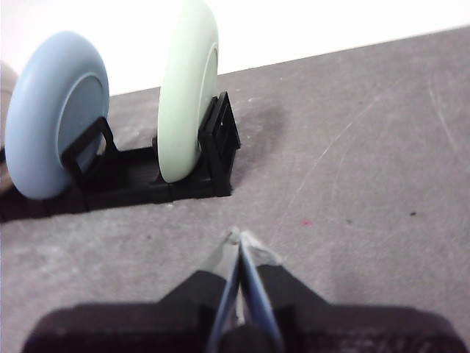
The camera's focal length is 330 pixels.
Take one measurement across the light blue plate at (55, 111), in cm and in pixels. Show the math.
Actual span ≈ 18.1 cm
Edge pixels: (14, 185), (91, 44)
Span in pixels = sqrt((91 - 14)^2 + (185 - 44)^2) = 161 px
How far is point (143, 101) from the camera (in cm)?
71.8
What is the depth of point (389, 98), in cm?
47.0
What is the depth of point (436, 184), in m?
0.308
